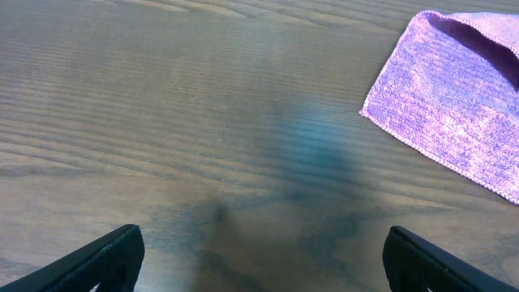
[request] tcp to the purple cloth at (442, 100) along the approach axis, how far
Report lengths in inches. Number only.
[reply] 6.0
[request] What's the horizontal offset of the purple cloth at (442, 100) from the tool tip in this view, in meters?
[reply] right: 0.158
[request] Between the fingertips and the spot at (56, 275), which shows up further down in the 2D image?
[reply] the spot at (56, 275)
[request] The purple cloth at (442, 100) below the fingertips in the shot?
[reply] no
